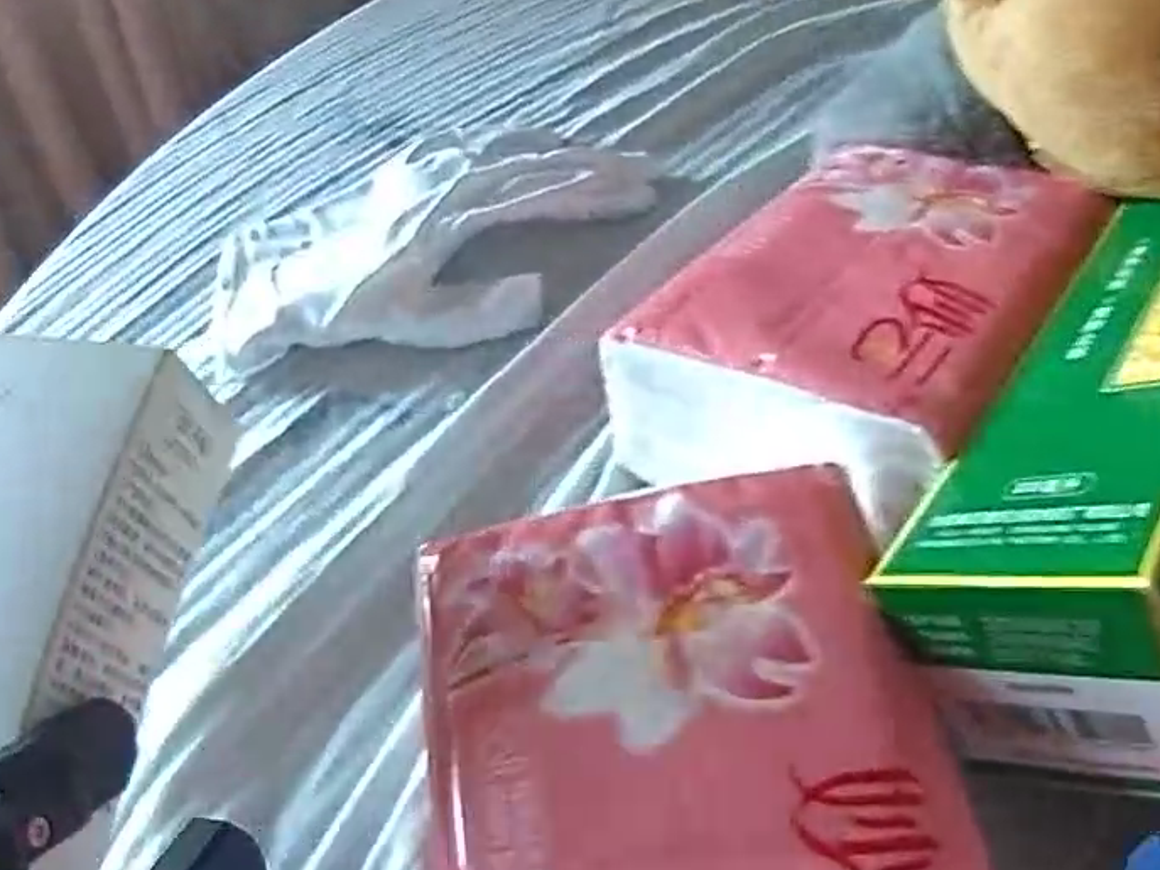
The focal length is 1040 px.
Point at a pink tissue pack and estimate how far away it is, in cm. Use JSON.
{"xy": [703, 810], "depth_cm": 15.4}
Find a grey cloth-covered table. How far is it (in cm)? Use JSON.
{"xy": [551, 49], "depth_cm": 43.4}
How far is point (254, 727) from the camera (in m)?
0.224
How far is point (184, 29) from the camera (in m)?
1.143
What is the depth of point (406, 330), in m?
0.299
